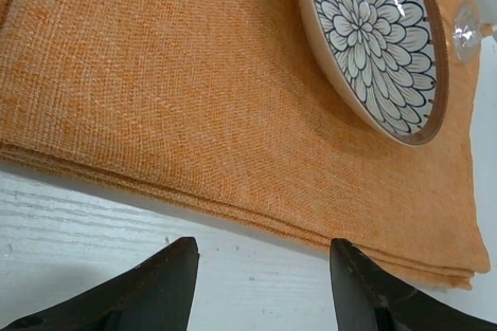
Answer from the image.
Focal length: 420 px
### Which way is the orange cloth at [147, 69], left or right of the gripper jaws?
Left, judging by the image.

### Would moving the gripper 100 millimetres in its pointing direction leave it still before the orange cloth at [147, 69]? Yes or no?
No.

